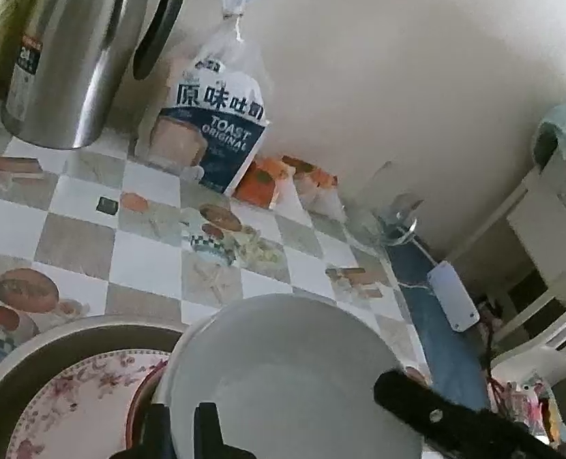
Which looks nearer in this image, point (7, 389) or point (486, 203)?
point (7, 389)

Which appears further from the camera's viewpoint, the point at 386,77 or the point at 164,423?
the point at 386,77

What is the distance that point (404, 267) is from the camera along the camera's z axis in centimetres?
68.3

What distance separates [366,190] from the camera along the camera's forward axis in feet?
2.150

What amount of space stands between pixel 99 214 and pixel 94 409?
213 millimetres

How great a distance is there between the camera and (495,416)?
4.93 inches

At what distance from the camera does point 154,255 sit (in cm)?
37.9

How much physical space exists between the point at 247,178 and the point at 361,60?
0.246 meters

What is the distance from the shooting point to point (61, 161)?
15.74 inches

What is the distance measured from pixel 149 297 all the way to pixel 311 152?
39.3cm

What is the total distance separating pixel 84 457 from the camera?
18.9cm

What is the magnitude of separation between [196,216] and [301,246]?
0.148m

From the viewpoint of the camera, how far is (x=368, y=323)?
513 millimetres

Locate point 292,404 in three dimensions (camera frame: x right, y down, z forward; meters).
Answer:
(0.007, 0.077, 0.175)

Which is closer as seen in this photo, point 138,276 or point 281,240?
point 138,276

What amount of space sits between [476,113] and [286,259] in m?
0.444

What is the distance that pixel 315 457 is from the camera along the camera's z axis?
0.524ft

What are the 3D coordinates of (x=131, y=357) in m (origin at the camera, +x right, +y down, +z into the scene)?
(-0.092, 0.078, 0.235)

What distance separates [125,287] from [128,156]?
198 millimetres

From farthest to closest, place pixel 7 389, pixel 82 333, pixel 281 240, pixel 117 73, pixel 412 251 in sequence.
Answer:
pixel 412 251, pixel 281 240, pixel 117 73, pixel 82 333, pixel 7 389

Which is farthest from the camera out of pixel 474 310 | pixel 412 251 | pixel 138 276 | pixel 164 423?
pixel 412 251

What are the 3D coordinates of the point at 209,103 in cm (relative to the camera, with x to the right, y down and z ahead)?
(-7.3, -13.7, 43.4)

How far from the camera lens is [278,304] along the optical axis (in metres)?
0.187
